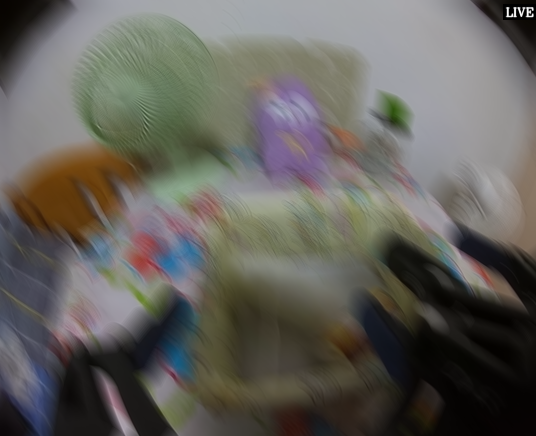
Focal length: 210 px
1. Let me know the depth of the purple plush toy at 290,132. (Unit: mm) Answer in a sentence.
From where the picture was taken, the purple plush toy at 290,132 is about 348 mm away.
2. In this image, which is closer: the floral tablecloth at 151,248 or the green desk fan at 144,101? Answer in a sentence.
Out of the floral tablecloth at 151,248 and the green desk fan at 144,101, closest to the camera is the green desk fan.
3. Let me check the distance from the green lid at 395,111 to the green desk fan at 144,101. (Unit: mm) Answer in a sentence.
Measured in 3D, the distance from the green lid at 395,111 to the green desk fan at 144,101 is 435 mm.
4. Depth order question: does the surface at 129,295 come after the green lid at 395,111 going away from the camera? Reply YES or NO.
NO
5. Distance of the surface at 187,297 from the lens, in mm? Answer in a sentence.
The distance between the lens and the surface at 187,297 is 221 mm.
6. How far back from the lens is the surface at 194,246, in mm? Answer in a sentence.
The camera is separated from the surface at 194,246 by 278 mm.
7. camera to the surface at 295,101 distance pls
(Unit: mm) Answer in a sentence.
In this image, the depth of the surface at 295,101 is roughly 347 mm.
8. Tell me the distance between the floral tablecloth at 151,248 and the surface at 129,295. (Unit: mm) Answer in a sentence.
The distance separating the floral tablecloth at 151,248 and the surface at 129,295 is roughly 81 mm.
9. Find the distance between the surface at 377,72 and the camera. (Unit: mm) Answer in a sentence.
The camera is separated from the surface at 377,72 by 338 mm.
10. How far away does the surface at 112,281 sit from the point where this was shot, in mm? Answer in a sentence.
The estimated depth of the surface at 112,281 from the camera is 227 mm.
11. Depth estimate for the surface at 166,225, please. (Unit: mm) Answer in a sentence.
The photo places the surface at 166,225 at a depth of 308 mm.
